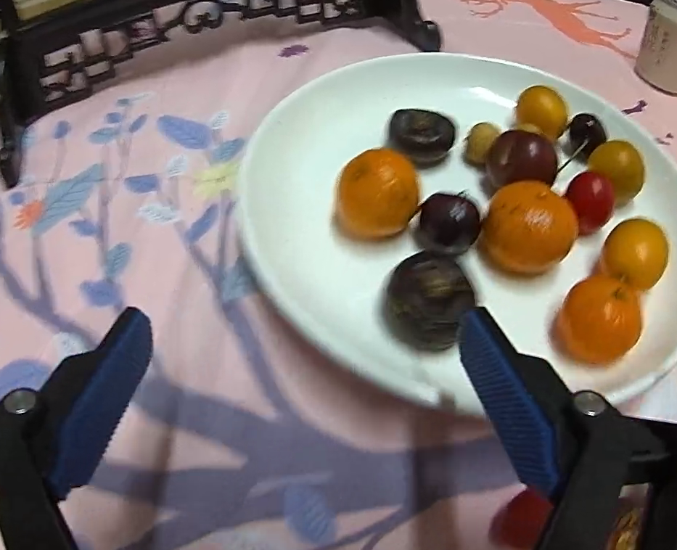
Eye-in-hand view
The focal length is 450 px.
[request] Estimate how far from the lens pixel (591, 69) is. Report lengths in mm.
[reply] 341 millimetres.
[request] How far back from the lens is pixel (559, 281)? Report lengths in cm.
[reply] 20.2 centimetres.
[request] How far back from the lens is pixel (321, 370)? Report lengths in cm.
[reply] 18.5 centimetres.
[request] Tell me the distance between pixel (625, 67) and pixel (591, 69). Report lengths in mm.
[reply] 55 millimetres.
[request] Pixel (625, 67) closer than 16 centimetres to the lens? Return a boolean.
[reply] False
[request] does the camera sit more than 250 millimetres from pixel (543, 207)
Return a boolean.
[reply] False
